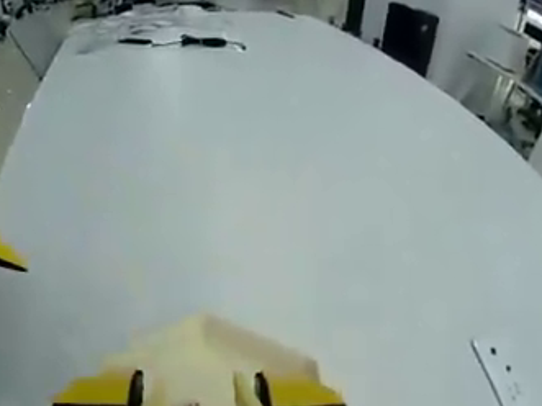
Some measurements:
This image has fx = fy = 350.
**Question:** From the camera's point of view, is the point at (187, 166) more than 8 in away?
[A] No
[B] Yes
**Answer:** B

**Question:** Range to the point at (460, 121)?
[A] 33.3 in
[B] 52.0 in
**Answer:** A

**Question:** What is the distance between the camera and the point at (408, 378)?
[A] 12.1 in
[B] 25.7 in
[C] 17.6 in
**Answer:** A

